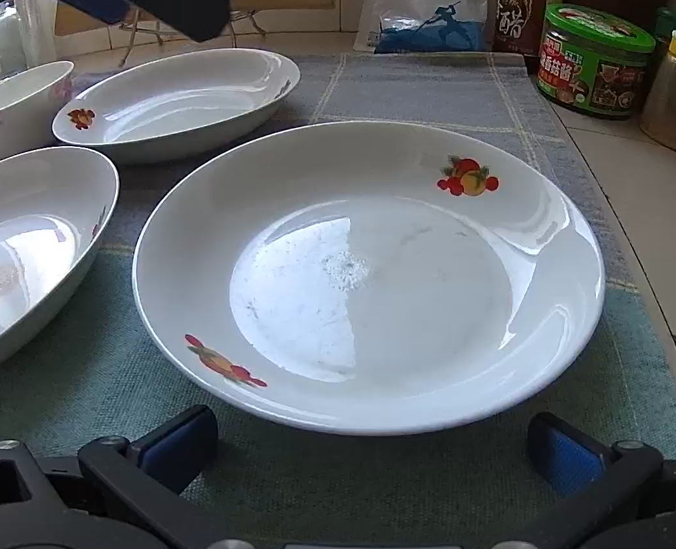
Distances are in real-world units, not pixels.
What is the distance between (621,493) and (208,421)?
0.364 feet

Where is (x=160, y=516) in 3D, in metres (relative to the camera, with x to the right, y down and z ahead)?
(-0.028, 0.036, 0.063)

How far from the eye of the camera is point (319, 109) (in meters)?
0.336

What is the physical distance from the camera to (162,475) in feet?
0.330

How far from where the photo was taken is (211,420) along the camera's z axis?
0.449 feet

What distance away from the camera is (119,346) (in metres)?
0.177

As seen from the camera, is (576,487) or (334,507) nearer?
(576,487)

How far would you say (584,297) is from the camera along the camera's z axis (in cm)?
15.1

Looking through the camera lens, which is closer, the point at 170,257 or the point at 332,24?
the point at 170,257

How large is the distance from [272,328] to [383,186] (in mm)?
98

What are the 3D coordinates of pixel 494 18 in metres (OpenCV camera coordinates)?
(0.157, -0.269, 0.432)

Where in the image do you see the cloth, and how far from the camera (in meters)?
(423, 84), 0.378 meters

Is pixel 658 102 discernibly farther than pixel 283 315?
Yes

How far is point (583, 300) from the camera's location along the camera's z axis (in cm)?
15.0

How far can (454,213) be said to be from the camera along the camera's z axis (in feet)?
0.734

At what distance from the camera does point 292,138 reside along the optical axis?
9.29 inches

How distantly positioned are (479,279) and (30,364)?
0.190m

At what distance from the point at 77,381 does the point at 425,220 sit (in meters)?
0.166
